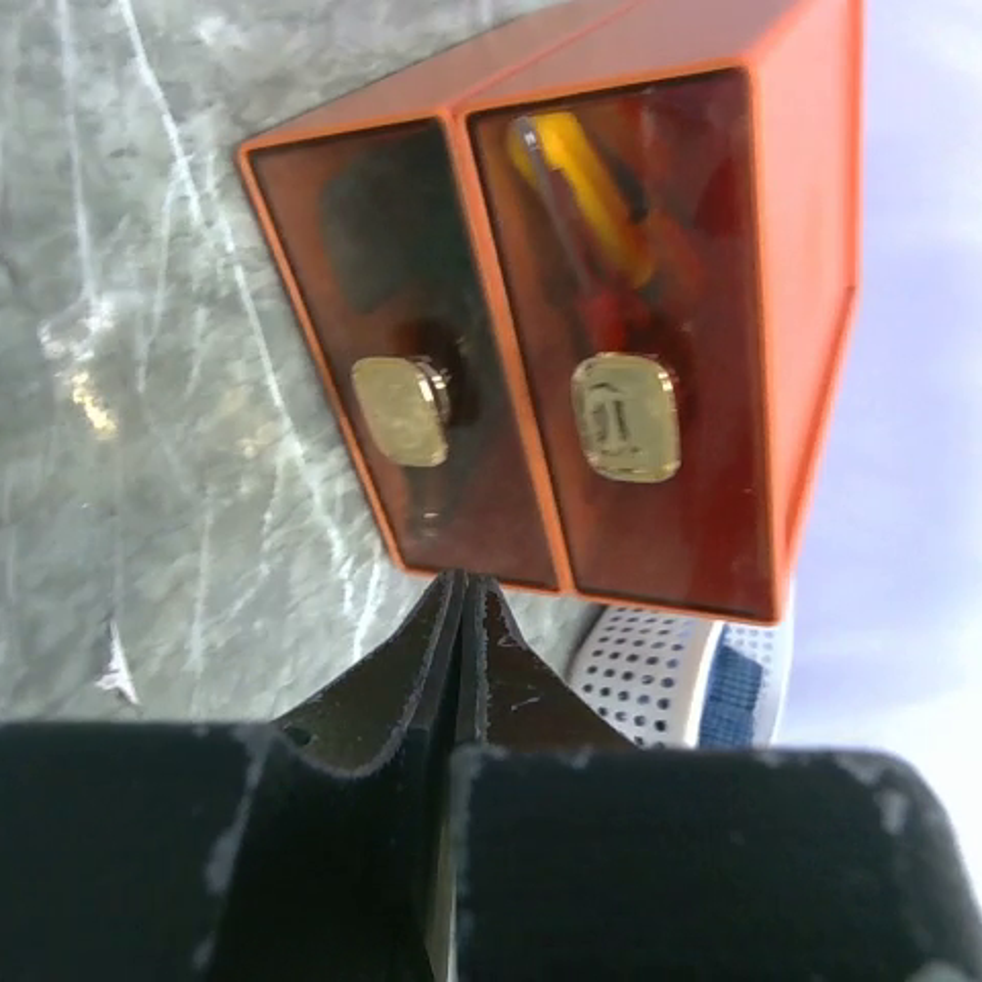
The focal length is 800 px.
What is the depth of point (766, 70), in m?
0.167
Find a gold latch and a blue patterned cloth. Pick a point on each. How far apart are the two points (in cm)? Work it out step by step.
Gold latch: at (622, 393), depth ~ 20.8 cm
Blue patterned cloth: at (737, 676), depth ~ 70.8 cm
Difference in the image plane ~ 25.8 cm
Depth difference = 70.8 - 20.8 = 50.0 cm
Straight-line distance = sqrt(difference in the image plane**2 + depth difference**2) = sqrt(25.8**2 + 50.0**2) = 56.3 cm
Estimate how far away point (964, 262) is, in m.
0.628
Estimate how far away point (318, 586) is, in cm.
28.2
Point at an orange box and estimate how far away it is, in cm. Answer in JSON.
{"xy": [565, 246], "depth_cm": 20.6}
